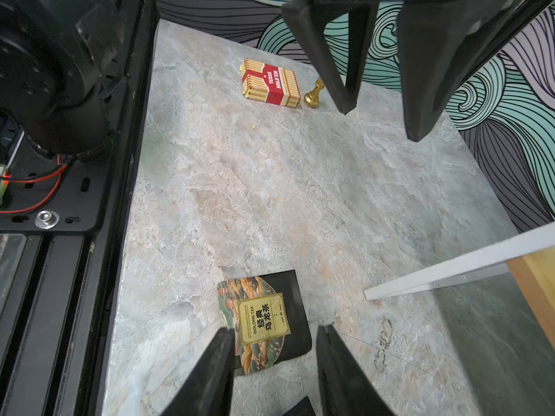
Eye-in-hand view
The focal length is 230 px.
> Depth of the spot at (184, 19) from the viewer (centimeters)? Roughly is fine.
41 centimeters
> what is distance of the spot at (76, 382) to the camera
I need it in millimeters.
165 millimeters
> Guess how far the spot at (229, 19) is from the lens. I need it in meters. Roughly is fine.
0.43 meters
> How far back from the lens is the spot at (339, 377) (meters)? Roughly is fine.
0.07 meters
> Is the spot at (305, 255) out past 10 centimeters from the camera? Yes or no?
yes
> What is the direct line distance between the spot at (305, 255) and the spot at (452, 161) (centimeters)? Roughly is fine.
43 centimeters
